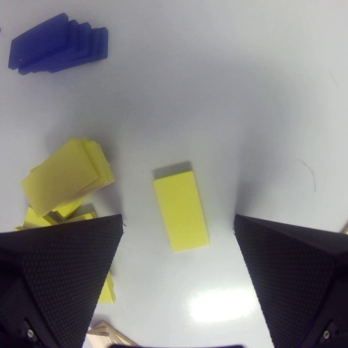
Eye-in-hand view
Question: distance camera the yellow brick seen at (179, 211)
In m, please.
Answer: 0.113

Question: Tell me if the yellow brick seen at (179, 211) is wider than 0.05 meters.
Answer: Nope.

